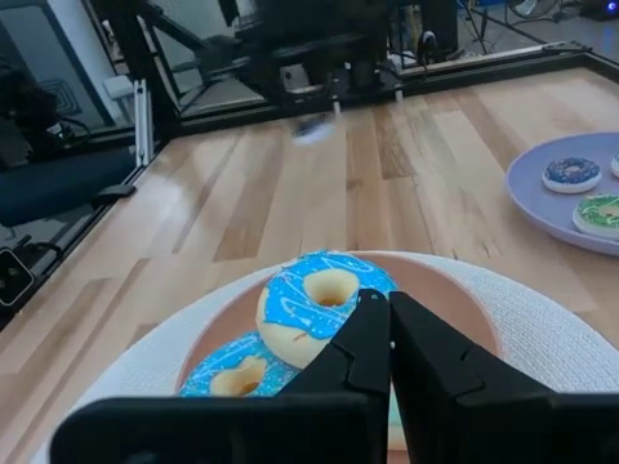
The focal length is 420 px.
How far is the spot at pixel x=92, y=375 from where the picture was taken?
33.4 centimetres.
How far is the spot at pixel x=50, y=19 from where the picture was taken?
181.6 centimetres.
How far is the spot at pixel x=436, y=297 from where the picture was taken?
29.6 centimetres.
